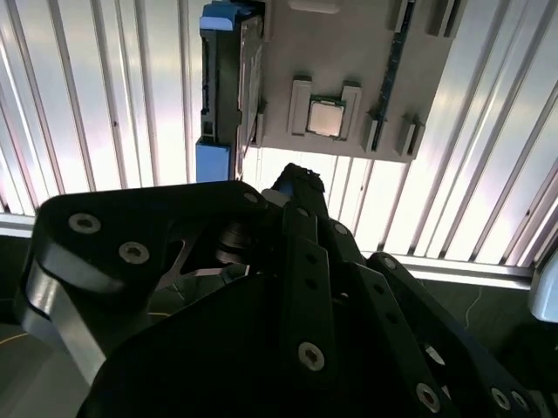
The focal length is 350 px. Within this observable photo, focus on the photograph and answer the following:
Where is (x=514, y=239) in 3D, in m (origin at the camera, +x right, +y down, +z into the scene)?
(0.294, 0.039, 0.423)

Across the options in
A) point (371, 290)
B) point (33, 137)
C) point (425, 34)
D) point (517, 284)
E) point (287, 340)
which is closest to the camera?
point (287, 340)

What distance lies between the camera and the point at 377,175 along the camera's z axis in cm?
38.7

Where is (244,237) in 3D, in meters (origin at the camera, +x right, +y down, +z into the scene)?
(-0.010, 0.010, 0.110)

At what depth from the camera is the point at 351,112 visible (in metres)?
0.334

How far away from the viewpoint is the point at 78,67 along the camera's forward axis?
1.117 feet

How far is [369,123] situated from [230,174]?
0.581 ft

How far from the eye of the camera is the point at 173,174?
15.70 inches

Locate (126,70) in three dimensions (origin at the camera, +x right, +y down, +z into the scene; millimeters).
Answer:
(-149, -136, 340)

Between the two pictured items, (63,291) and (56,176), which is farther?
(56,176)

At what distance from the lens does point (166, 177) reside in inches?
15.81

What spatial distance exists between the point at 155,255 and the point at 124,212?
0.015m

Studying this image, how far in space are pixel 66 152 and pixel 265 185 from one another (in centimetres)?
22.9

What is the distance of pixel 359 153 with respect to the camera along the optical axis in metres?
0.364

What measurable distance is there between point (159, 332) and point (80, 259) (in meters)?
0.021

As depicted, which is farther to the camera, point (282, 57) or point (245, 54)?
point (282, 57)

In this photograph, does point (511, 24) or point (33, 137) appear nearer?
point (511, 24)

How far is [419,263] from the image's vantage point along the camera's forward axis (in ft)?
1.470

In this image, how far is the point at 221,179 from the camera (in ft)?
0.713

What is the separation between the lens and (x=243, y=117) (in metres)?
0.212

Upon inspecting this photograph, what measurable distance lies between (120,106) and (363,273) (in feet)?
1.132

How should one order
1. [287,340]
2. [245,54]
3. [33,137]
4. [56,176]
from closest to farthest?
[287,340] < [245,54] < [33,137] < [56,176]

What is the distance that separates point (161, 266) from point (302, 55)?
29.0 cm
